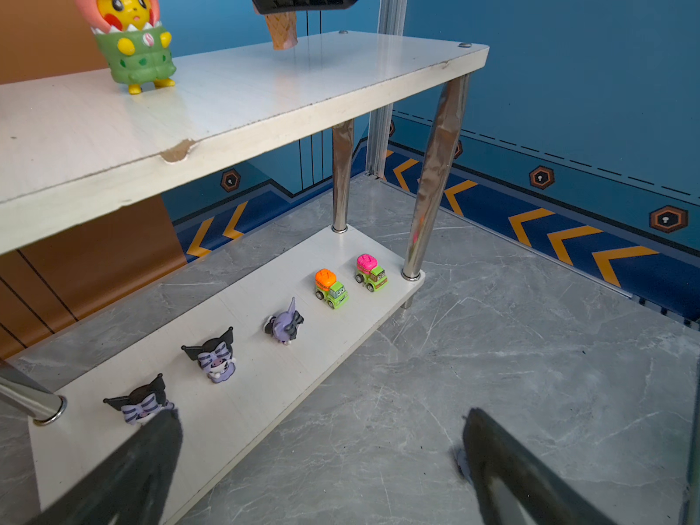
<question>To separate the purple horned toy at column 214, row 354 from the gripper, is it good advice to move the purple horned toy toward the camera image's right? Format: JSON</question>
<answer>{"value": "no"}</answer>
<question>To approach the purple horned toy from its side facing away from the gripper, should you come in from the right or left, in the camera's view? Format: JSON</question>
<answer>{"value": "left"}</answer>
